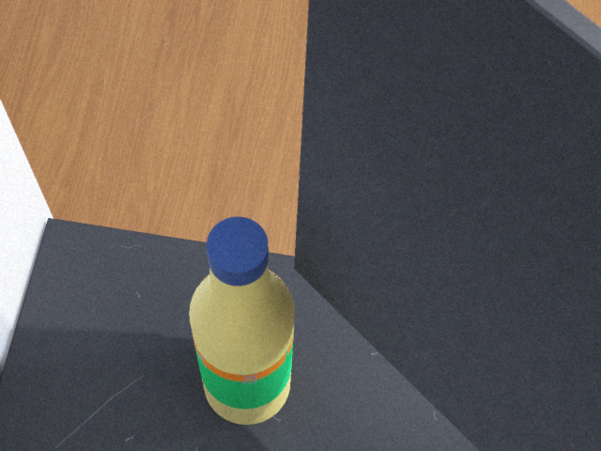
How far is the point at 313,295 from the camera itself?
0.726 metres

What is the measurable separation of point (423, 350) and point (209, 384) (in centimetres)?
17.7

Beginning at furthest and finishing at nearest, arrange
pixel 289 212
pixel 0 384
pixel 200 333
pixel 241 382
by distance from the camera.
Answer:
pixel 289 212 → pixel 0 384 → pixel 241 382 → pixel 200 333

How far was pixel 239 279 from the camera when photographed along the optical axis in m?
0.490

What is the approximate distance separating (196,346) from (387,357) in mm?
112

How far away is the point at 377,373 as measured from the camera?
0.702 meters

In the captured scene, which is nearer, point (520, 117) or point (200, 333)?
point (520, 117)

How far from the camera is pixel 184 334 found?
71.0 cm

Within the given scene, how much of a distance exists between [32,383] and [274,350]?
21.7cm

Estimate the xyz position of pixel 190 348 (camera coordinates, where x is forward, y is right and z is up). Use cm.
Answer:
(70.6, -7.7, -8.6)

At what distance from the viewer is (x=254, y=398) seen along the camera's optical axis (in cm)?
62.8

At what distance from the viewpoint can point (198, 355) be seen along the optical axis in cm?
59.9

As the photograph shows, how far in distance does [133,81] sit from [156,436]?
927 mm

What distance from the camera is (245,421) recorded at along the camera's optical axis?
2.218 feet

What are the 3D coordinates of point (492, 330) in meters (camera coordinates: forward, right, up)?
(0.423, 0.081, -0.044)

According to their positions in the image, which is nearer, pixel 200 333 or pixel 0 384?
pixel 200 333

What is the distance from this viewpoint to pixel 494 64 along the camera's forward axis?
0.298 meters

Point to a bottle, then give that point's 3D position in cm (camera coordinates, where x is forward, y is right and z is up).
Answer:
[242, 325], at (53.7, -3.1, -5.3)
